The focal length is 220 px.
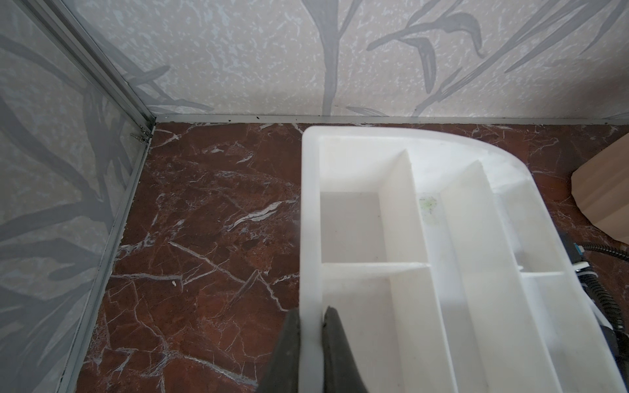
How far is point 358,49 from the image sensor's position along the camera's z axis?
377 millimetres

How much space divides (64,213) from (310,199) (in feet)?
1.43

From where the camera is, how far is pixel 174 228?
366mm

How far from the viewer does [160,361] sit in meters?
0.29

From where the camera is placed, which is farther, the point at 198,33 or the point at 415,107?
the point at 415,107

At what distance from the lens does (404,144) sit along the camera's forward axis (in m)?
0.14

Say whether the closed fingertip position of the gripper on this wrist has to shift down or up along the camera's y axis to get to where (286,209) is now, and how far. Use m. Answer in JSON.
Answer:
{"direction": "up", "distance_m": 0.027}

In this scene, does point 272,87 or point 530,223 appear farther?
point 272,87

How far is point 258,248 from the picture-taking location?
35.9 centimetres

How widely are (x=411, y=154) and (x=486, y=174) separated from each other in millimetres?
64

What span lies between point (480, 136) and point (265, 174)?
18.00 inches

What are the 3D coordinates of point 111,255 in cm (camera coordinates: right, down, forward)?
(-33.9, 9.4, 37.0)

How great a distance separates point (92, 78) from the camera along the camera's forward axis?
36.4 cm

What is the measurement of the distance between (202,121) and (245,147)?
0.11 metres

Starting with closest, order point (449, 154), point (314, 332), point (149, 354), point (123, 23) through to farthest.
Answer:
point (314, 332), point (449, 154), point (149, 354), point (123, 23)

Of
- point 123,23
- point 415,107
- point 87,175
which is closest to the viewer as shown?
point 123,23

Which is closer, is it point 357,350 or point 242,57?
point 357,350

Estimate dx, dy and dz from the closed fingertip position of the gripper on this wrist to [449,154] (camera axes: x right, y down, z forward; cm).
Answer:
(9.4, -7.7, 5.7)

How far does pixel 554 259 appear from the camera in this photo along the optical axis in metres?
0.14

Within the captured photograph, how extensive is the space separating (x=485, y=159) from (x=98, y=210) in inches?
21.61

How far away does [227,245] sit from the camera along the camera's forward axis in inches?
14.11

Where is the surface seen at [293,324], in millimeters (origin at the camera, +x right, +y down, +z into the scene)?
(-7, 45, 83)

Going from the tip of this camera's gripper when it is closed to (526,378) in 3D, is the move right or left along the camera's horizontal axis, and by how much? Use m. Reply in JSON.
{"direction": "right", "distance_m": 0.116}

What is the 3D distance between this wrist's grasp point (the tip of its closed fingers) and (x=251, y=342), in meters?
0.27

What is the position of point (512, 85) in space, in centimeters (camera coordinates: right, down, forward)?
(40.6, -21.0, 44.9)

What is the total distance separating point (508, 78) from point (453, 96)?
0.313ft

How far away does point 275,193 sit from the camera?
39.9 centimetres
